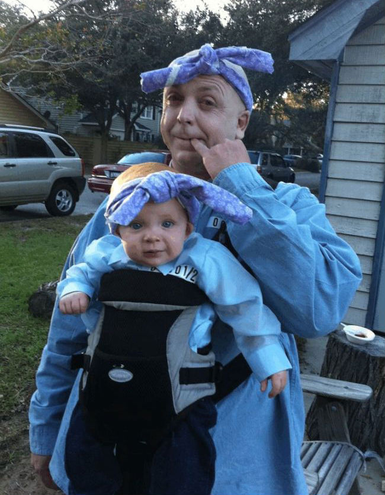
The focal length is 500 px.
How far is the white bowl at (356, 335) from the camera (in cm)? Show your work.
Edges: (342, 330), (375, 335)
True span ≈ 23.5 cm
Span in pixels = sqrt((375 - 342)^2 + (335 - 330)^2) = 33 px
Depth = focal length * true span / span in pixels = 500 * 23.5 / 33 = 356.1 cm
